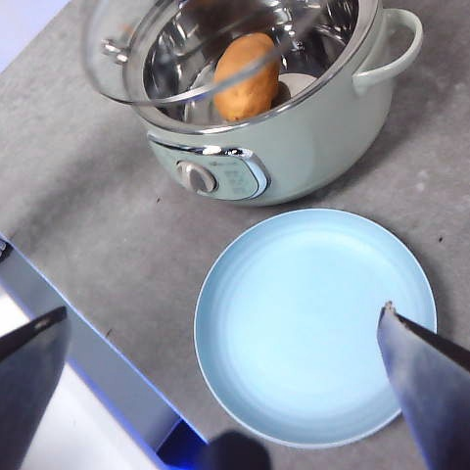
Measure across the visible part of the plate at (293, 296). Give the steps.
Actual span ≈ 20.0 cm
Opposite edges: (262, 436), (359, 217)
Span in the image = sqrt((359 - 262)^2 + (436 - 217)^2) = 240 px
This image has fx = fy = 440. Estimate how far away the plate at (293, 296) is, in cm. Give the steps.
Depth = focal length * actual span / span in the image = 440 * 20.0 / 240 = 36.7 cm
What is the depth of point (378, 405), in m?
0.332
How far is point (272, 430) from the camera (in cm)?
34.6
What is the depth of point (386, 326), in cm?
12.8
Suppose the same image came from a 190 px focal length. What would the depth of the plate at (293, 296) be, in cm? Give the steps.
Depth = focal length * actual span / span in the image = 190 * 20.0 / 240 = 15.8 cm
